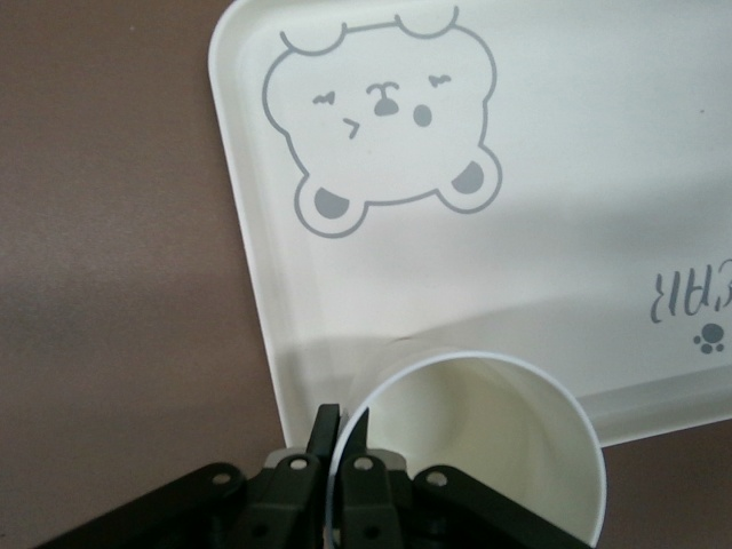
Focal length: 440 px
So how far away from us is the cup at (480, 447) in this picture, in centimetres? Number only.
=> 19.1
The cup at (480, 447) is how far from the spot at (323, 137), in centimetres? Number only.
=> 15.1
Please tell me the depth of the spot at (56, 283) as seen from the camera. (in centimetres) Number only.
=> 19.1
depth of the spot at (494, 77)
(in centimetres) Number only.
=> 19.7
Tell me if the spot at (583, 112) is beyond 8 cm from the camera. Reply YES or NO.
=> YES.
